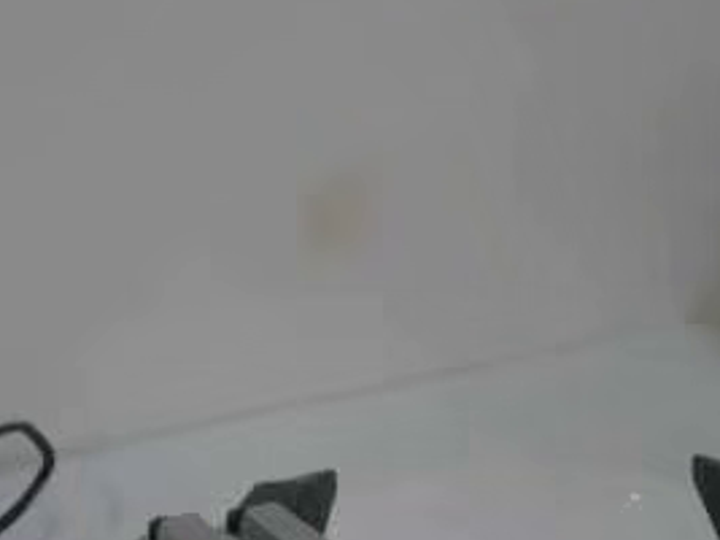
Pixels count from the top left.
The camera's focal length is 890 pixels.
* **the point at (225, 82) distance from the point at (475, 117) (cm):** 17.6
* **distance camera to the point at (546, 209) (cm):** 66.2
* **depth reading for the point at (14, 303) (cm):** 65.3
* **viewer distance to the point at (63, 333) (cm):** 66.0
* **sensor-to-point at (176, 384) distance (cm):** 67.5
